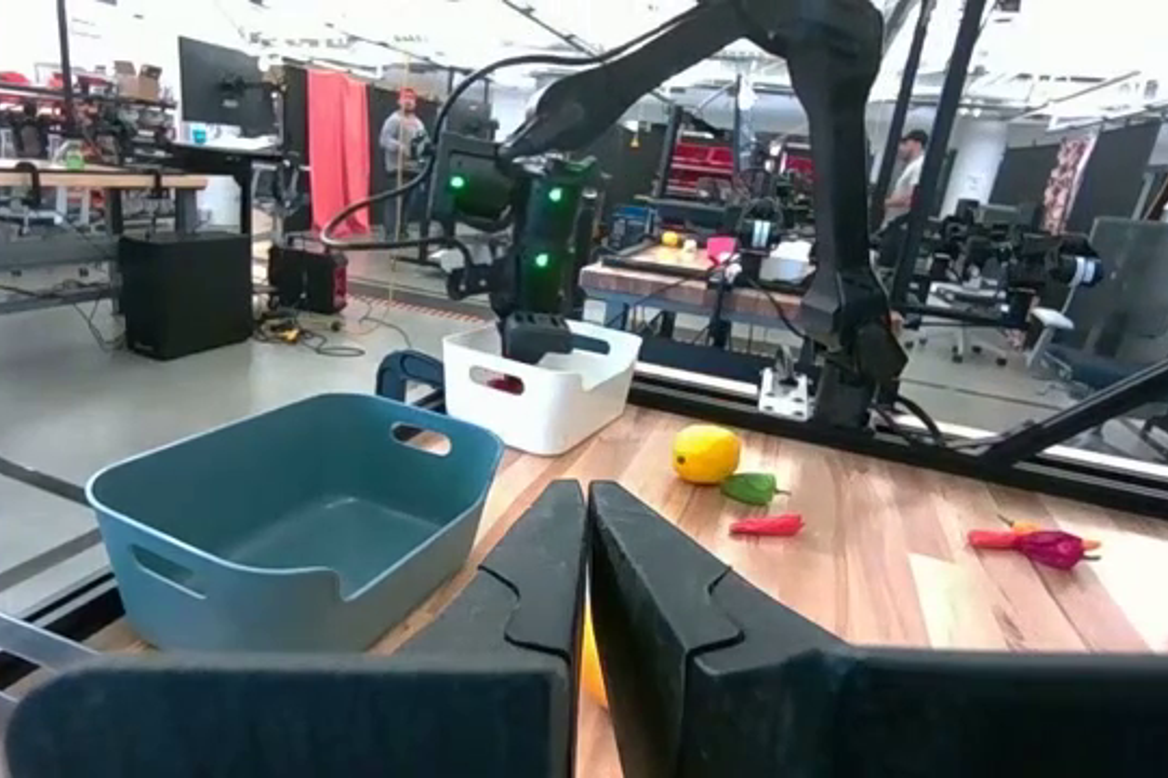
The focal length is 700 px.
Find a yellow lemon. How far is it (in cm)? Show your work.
Pixel: (706, 444)
Edge pixels: (673, 453), (738, 453)
Apparent size = 738 − 673 = 65 px
Real size ≈ 5.4 cm
Depth = focal length × real size / apparent size = 700 × 5.4 / 65 = 58.2 cm
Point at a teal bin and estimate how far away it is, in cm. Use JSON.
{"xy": [288, 526], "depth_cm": 45.3}
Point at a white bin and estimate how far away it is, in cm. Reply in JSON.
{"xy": [543, 420], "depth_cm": 60.0}
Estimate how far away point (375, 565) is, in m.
0.429
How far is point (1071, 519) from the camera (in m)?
0.601
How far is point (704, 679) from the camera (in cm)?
5.7
